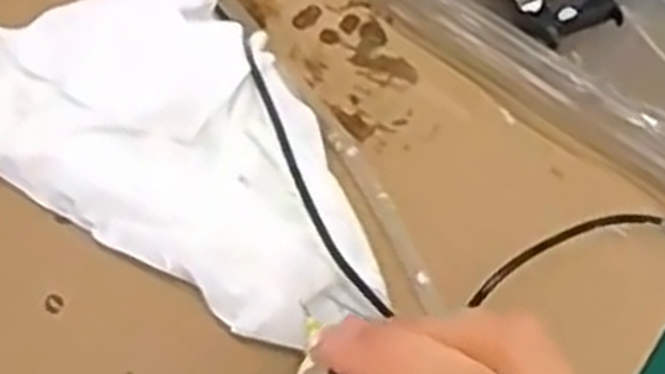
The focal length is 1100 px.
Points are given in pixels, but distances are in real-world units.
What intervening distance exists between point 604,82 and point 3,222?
0.199 metres

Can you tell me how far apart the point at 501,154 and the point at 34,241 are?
0.512 feet

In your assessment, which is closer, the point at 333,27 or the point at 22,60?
the point at 22,60

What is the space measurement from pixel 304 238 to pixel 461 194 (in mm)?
61

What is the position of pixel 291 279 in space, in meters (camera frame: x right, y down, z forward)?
(-0.012, 0.028, 0.332)

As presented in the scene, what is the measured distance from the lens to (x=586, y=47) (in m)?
0.366

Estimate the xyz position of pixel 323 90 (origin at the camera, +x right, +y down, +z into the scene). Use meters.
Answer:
(-0.003, -0.033, 0.377)

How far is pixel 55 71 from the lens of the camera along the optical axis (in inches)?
13.84

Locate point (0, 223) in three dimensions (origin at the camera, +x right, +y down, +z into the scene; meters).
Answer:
(-0.106, 0.012, 0.356)

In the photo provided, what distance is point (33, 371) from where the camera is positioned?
1.114 ft

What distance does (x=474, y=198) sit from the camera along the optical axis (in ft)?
1.194

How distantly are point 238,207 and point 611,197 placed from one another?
0.411 feet

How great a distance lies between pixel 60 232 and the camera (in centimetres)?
35.4

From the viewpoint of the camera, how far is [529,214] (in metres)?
0.364

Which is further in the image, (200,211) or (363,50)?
(363,50)

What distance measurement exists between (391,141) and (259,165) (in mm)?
51

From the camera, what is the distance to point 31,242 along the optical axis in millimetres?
353

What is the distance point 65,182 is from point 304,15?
10.3 cm

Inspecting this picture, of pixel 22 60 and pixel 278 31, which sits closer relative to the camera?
pixel 22 60

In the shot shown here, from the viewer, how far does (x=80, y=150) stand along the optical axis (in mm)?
346

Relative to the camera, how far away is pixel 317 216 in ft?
1.099
